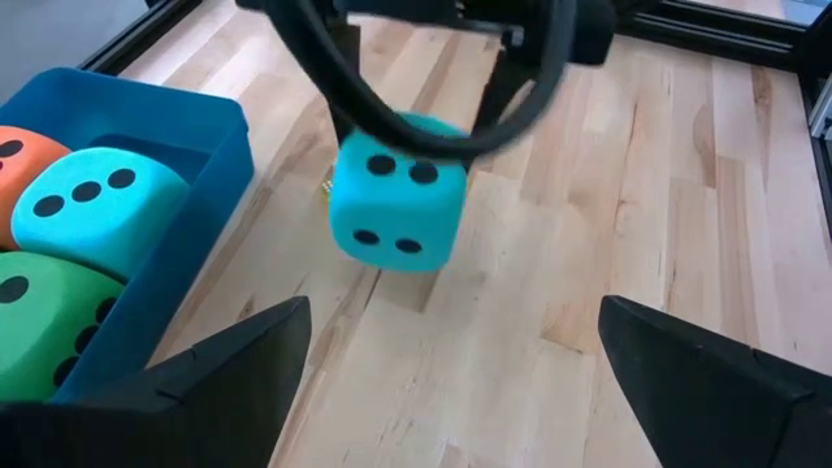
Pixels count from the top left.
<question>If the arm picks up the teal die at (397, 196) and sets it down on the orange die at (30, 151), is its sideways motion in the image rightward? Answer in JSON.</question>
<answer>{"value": "no"}</answer>
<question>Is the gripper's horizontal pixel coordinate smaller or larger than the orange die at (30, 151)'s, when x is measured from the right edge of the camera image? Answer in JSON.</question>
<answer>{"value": "smaller"}</answer>
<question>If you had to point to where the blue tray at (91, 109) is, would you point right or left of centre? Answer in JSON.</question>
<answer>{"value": "left"}</answer>
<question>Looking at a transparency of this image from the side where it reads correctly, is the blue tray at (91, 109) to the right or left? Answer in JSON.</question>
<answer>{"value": "left"}</answer>
